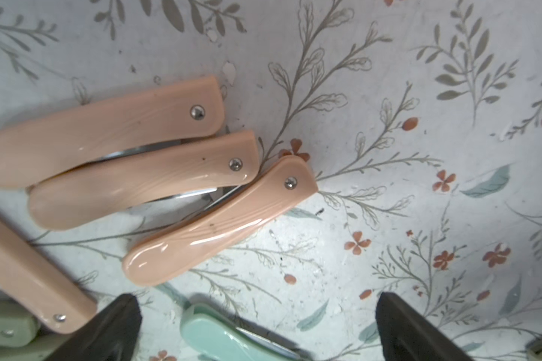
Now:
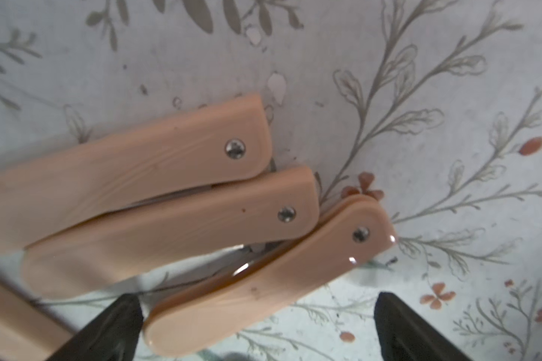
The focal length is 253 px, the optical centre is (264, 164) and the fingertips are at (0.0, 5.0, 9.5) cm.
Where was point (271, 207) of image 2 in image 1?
[223, 157]
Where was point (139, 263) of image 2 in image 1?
[125, 199]
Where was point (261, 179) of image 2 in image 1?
[217, 137]
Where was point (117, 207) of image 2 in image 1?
[109, 154]
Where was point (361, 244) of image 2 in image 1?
[291, 190]
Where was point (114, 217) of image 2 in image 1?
[106, 162]
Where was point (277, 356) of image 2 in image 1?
[234, 296]
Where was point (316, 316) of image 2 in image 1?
[264, 259]
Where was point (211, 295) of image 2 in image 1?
[178, 230]
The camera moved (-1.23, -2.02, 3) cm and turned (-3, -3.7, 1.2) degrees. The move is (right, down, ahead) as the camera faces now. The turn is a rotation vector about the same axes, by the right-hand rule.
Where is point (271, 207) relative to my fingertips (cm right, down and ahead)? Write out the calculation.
Match in image 1: (223, 157)
Lens distortion: small
With the camera's turn undone = (223, 157) rotated by (3, 3.7, -1.2) degrees = (239, 145)
Disparity in y = 145 - 207 = -62 px
Pixels from centre = 145 - 164 = -19 px
Depth = (focal length · move down - pixels from centre · move ahead) / disparity = (253 · (-2.02) - (-19) · 3) / (-62) = (-511.06 - (-57)) / (-62) = -454.06 / (-62) = 7.3 cm
Right of the camera = (x - centre x) · depth / focal length = (271 - 264) · 7.3 / 253 = 0.2 cm
Down from the camera = (y - centre y) · depth / focal length = (207 - 164) · 7.3 / 253 = 1.2 cm
Offset = (right, down, depth) - fingertips = (0.2, 1.2, 7.3) - (0.0, 5.0, 9.5) = (0.2, -3.8, -2.2) cm
Would closing now pinch that exact spot? no
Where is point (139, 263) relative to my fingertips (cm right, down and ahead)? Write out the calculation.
Match in image 1: (125, 199)
Lens distortion: small
With the camera's turn undone = (125, 199) rotated by (3, 3.7, -1.2) degrees = (147, 187)
Disparity in y = 187 - 263 = -76 px
Pixels from centre = 187 - 164 = 23 px
Depth = (focal length · move down - pixels from centre · move ahead) / disparity = (253 · (-2.02) - 23 · 3) / (-76) = (-511.06 - 69) / (-76) = -580.06 / (-76) = 7.6 cm
Right of the camera ≈ -3.8 cm
Down from the camera ≈ 2.8 cm
Offset = (right, down, depth) - fingertips = (-3.8, 2.8, 7.6) - (0.0, 5.0, 9.5) = (-3.8, -2.2, -1.9) cm
Would closing now pinch that exact spot? no
